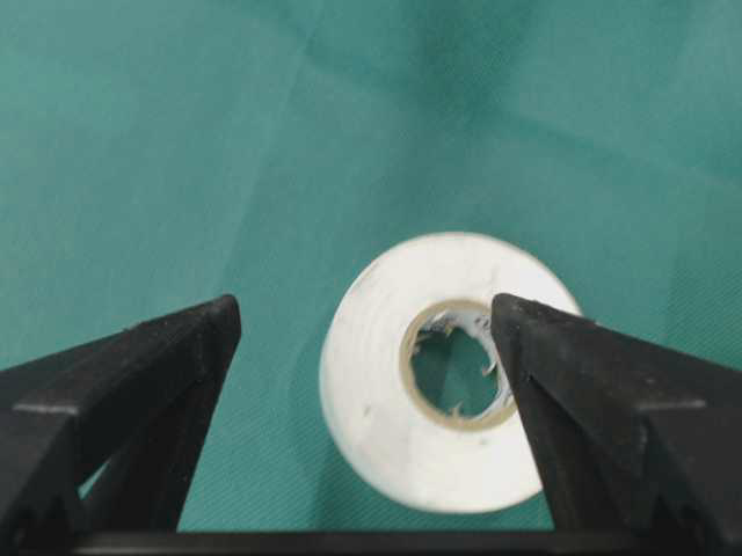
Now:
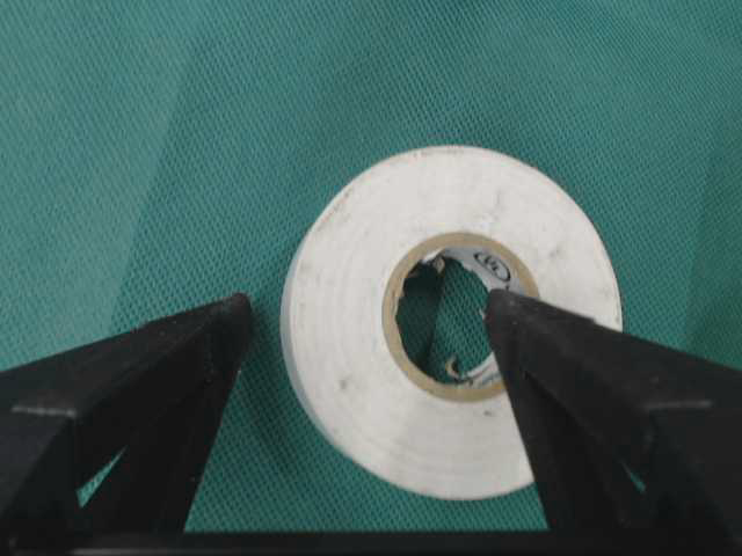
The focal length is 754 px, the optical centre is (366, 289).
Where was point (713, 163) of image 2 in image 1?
[679, 259]
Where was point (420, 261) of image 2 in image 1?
[431, 320]
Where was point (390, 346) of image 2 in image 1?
[404, 383]
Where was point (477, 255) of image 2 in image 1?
[477, 321]
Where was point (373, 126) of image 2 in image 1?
[399, 222]
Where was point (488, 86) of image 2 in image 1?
[491, 194]
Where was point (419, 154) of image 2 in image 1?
[431, 238]
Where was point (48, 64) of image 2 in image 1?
[157, 171]
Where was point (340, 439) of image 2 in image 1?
[363, 456]
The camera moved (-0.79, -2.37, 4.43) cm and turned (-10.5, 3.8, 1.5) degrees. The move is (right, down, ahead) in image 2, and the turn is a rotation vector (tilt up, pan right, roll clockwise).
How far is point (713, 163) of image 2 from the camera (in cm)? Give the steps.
In image 1: (679, 259)
Lens distortion: small
With the camera's turn undone = (679, 259) rotated by (10.5, -3.8, -1.5) degrees = (626, 113)
Disparity in x = 626 − 713 = -87 px
Pixels from centre = 626 − 366 = 260 px
Depth = (focal length × move right − pixels from centre × move ahead) / disparity = (754 × (-0.79) − 260 × 4.43) / (-87) = (-595.66 − 1151.8) / (-87) = -1747.46 / (-87) = 20.1 cm
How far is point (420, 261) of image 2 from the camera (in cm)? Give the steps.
In image 1: (431, 320)
Lens distortion: small
With the camera's turn undone = (431, 320) rotated by (10.5, -3.8, -1.5) degrees = (380, 180)
Disparity in y = 180 − 261 = -81 px
Pixels from centre = 180 − 289 = -109 px
Depth = (focal length × move down − pixels from centre × move ahead) / disparity = (754 × (-2.37) − (-109) × 4.43) / (-81) = (-1786.98 − (-482.87)) / (-81) = -1304.11 / (-81) = 16.1 cm
